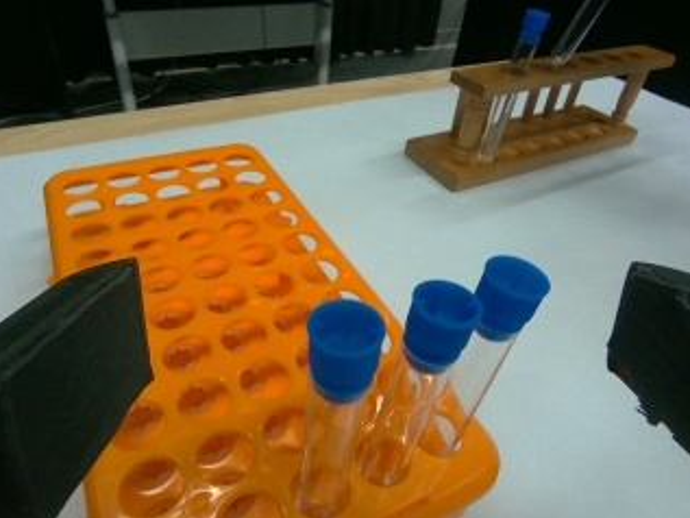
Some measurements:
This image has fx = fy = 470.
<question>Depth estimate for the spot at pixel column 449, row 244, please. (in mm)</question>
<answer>326 millimeters</answer>
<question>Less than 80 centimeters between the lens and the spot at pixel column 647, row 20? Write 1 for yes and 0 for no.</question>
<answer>0</answer>
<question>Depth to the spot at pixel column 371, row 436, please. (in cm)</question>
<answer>15.0 centimeters</answer>
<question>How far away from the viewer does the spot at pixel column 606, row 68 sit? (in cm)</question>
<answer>38.9 centimeters</answer>
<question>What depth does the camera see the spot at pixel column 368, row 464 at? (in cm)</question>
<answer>14.8 centimeters</answer>
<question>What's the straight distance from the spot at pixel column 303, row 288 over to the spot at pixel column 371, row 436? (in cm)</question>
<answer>7.8 centimeters</answer>
